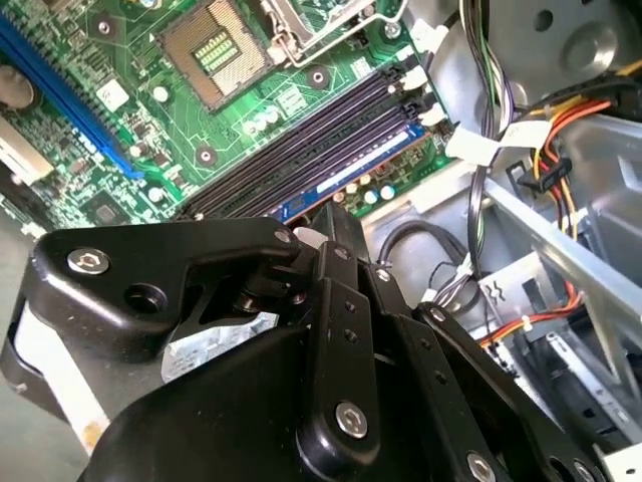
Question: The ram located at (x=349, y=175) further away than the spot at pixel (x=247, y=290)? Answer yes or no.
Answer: Yes

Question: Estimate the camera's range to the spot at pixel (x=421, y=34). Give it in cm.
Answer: 20.2

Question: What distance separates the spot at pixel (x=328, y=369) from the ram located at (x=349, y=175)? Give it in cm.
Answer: 14.2

